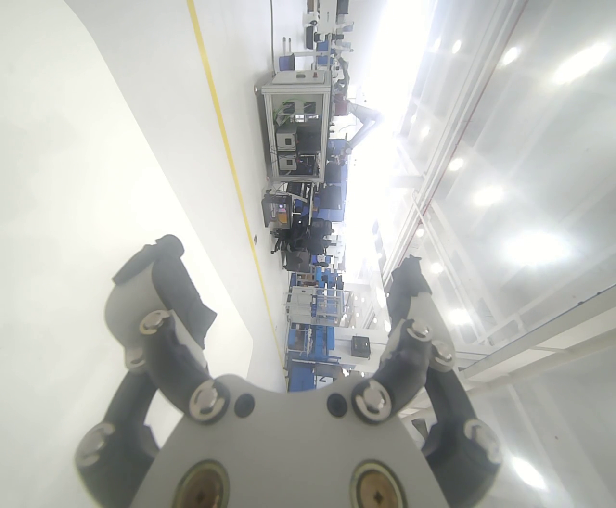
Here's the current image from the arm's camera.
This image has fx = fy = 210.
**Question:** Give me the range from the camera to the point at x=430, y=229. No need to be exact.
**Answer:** The point at x=430, y=229 has a depth from the camera of 217 inches.

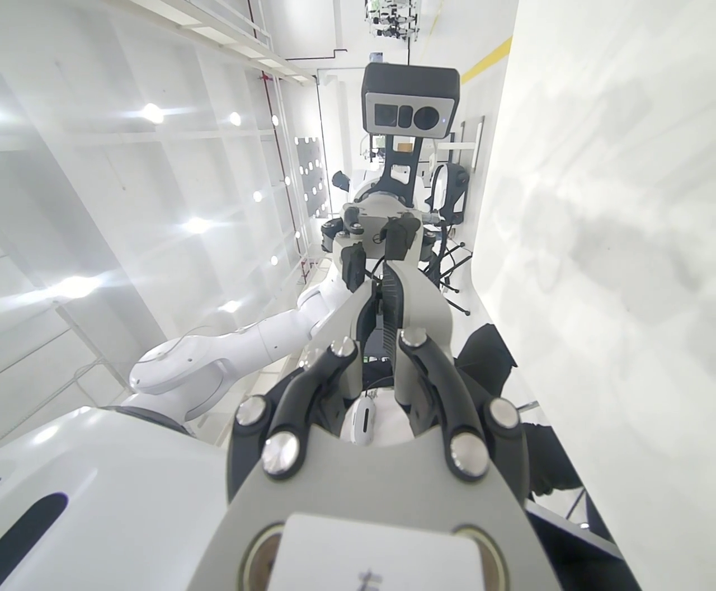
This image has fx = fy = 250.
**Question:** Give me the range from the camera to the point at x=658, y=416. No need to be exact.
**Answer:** The point at x=658, y=416 has a depth from the camera of 6 inches.

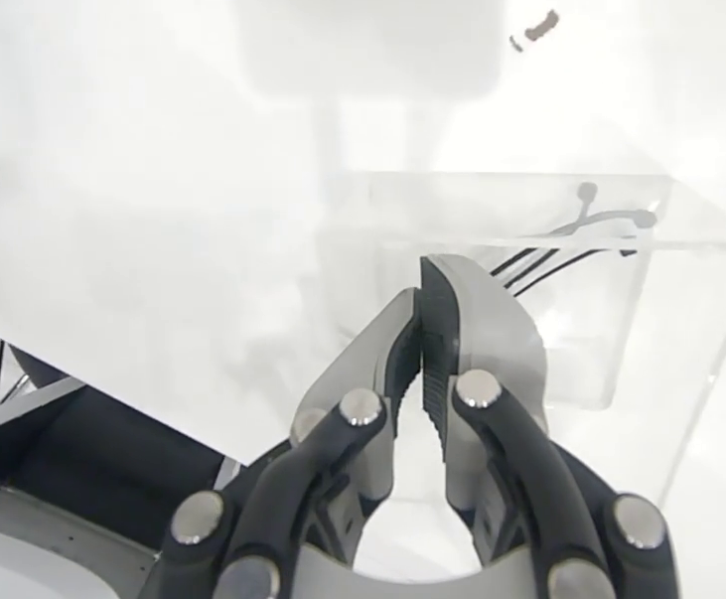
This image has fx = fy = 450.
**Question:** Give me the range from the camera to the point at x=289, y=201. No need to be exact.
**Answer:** The point at x=289, y=201 has a depth from the camera of 5 inches.

